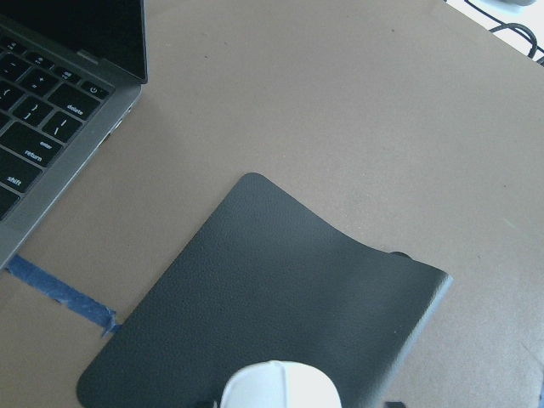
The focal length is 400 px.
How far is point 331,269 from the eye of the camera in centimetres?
25.7

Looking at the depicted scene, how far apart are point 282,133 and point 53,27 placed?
6.41 inches

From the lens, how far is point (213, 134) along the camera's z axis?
0.271 m

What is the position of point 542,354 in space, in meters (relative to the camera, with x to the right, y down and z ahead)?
(0.190, 0.105, 0.276)

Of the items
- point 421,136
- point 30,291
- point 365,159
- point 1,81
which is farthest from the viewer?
point 421,136

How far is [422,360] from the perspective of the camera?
0.824 ft

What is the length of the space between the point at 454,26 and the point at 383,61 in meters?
0.107

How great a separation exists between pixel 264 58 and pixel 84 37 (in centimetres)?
12.8

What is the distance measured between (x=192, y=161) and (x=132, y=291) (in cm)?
9.1

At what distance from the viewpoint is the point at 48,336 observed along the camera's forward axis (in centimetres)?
20.2

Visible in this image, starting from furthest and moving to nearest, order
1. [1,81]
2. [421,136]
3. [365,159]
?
[421,136] → [365,159] → [1,81]

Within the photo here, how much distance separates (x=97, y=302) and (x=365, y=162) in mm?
203

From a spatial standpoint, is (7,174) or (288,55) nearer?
(7,174)

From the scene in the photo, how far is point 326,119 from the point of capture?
302mm

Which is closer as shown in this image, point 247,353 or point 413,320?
point 247,353

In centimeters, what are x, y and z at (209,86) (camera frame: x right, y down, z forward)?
(-4.5, -8.7, 28.5)

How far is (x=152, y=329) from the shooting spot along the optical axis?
216mm

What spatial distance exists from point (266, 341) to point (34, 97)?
203mm

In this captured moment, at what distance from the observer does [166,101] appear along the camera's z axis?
0.889 ft

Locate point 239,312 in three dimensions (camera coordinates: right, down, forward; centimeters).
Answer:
(-1.9, 6.2, 23.2)

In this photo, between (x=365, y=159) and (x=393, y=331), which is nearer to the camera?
(x=393, y=331)

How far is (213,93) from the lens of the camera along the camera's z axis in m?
0.283

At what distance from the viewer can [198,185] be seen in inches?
10.02
